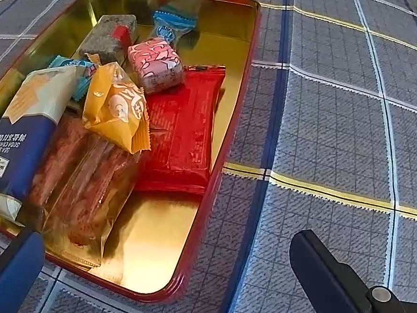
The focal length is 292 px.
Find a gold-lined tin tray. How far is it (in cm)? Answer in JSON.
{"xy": [166, 242], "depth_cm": 16.9}
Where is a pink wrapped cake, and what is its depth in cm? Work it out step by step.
Position in the image: (158, 64)
Edges: (135, 73), (177, 55)
Size in the image = √((177 - 135)² + (73 - 55)²) = 46 px
Physical size ≈ 3.3 cm
Depth = focal length × physical size / size in the image = 292 × 3.3 / 46 = 20.9 cm
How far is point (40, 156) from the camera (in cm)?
17.6
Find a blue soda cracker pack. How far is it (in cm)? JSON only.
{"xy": [23, 137], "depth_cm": 17.6}
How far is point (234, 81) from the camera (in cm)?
23.3
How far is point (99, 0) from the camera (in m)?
0.271
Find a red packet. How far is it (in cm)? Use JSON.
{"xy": [177, 137], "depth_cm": 19.1}
